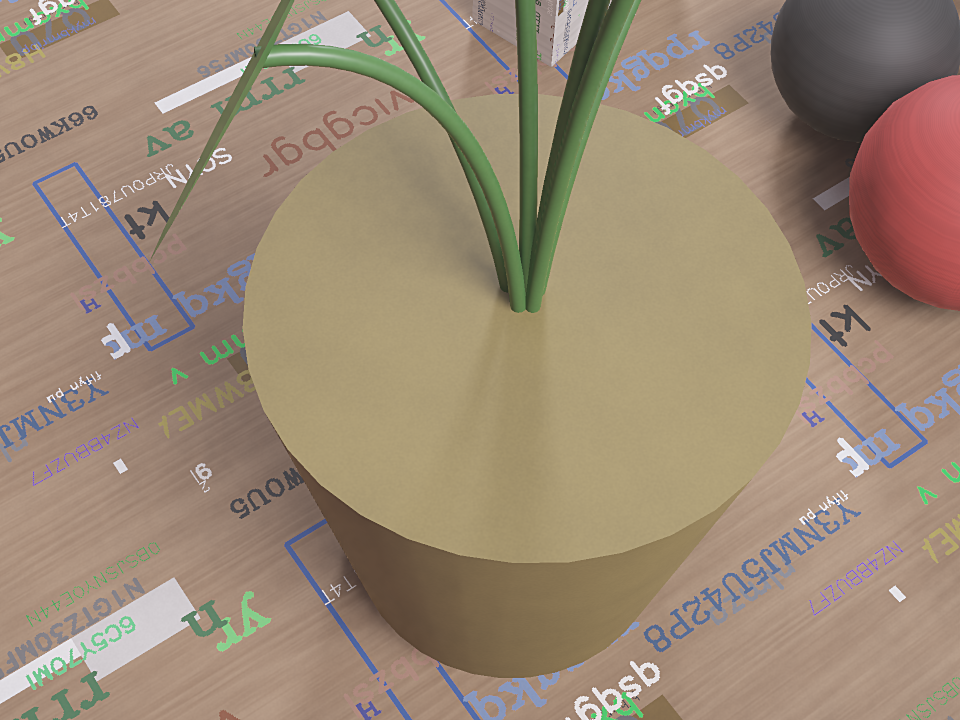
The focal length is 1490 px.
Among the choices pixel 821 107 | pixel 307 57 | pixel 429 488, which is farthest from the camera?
pixel 821 107

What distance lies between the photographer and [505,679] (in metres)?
0.440

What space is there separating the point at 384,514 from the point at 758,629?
16.6cm

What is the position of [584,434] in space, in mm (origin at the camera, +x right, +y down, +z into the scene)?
(24, 17, 343)

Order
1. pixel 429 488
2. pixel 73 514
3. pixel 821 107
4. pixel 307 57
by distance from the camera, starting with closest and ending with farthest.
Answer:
pixel 307 57 < pixel 429 488 < pixel 73 514 < pixel 821 107

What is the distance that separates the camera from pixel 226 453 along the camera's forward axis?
1.571ft

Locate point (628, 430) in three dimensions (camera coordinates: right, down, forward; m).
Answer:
(0.034, 0.016, 0.344)

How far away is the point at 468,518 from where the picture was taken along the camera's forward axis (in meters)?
0.331

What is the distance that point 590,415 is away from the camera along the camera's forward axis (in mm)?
346

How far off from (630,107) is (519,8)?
0.279 meters

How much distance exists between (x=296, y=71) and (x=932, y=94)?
234mm

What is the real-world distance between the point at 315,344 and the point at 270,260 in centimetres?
2.8

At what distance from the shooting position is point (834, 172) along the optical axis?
54.8 cm

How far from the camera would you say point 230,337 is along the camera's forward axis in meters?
0.503

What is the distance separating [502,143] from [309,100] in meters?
0.190

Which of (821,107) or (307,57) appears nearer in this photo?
(307,57)

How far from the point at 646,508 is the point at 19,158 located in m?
0.312

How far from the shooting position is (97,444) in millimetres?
480

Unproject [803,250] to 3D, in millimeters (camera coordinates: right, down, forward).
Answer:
(114, -39, 528)

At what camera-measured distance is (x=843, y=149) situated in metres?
0.554

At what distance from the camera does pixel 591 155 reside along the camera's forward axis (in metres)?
0.388

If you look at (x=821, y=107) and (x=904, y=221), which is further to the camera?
(x=821, y=107)
